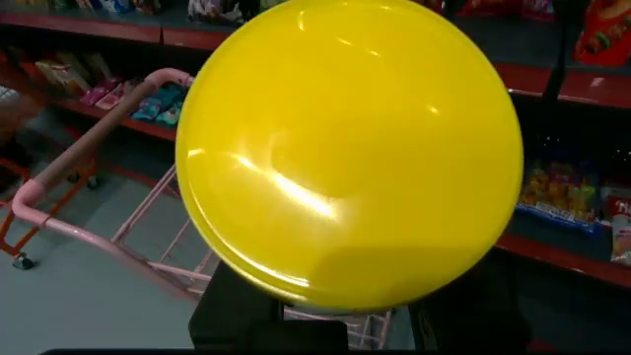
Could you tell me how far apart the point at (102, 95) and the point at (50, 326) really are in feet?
Estimated: 3.7 ft.
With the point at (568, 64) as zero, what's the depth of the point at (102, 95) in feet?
Estimated 3.6 ft.
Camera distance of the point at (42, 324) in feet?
The point at (42, 324) sits about 4.9 ft away.
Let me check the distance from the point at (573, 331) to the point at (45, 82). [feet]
Best guess: 8.6 ft.
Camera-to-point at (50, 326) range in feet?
Roughly 4.8 ft.
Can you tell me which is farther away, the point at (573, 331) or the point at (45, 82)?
The farther one is the point at (45, 82).
